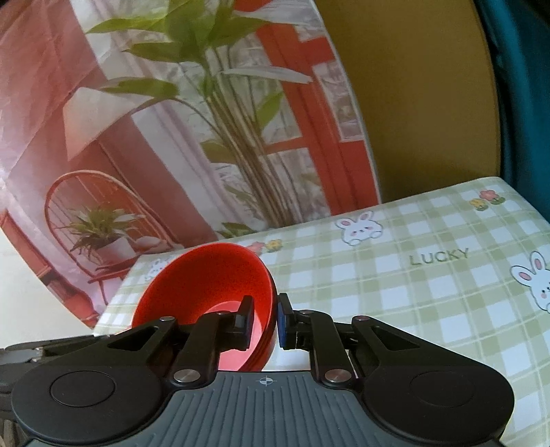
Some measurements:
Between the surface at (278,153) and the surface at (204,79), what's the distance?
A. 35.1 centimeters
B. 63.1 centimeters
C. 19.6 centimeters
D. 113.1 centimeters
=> C. 19.6 centimeters
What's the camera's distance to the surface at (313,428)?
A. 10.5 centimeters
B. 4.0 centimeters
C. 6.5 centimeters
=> B. 4.0 centimeters
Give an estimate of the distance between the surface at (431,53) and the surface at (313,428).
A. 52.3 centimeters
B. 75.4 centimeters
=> A. 52.3 centimeters
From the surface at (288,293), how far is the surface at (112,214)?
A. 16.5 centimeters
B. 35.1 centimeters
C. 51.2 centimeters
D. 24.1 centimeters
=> C. 51.2 centimeters
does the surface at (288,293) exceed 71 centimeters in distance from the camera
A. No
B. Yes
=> A. No
